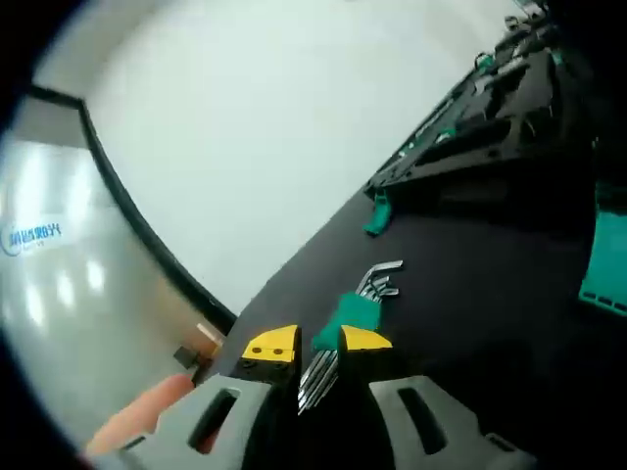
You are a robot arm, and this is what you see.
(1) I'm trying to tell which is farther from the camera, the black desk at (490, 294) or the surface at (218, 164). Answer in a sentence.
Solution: The surface at (218, 164) is deeper.
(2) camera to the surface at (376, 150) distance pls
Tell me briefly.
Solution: Around 0.57 m.
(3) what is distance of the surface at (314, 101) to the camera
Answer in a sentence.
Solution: The surface at (314, 101) sits about 0.53 m away.
